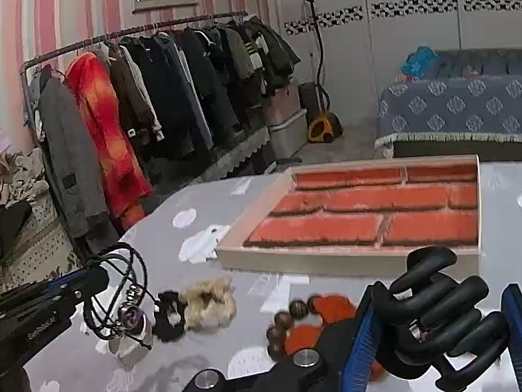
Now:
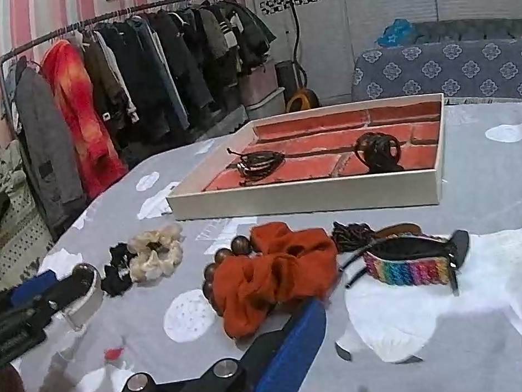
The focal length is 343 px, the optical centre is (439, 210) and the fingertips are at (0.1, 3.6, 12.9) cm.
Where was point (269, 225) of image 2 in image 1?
[331, 298]
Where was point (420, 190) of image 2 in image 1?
[464, 265]
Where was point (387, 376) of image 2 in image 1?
out of view
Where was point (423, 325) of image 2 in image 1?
out of view
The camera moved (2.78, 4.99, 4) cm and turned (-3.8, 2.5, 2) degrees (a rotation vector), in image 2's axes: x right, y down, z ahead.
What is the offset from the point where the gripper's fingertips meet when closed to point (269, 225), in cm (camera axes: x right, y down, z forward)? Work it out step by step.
Same point in image 1: (331, 298)
Lens distortion: too large to triangulate
Depth by eye ≈ 24.1 cm
Right of the camera ≈ -13.1 cm
Down from the camera ≈ 1.2 cm
Offset = (right, down, depth) - fingertips = (-13.1, 1.2, 24.1) - (0.1, 3.6, 12.9) = (-13.2, -2.4, 11.2) cm
Would the fingertips close on that exact spot? no
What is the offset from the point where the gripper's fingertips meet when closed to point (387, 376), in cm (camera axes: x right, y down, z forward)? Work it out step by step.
Same point in image 1: out of view, so can't triangulate
Depth by eye ≈ 16.8 cm
Right of the camera ≈ -2.8 cm
Down from the camera ≈ 8.9 cm
Offset = (right, down, depth) - fingertips = (-2.8, 8.9, 16.8) - (0.1, 3.6, 12.9) = (-2.9, 5.3, 3.9) cm
Would the fingertips close on that exact spot? no
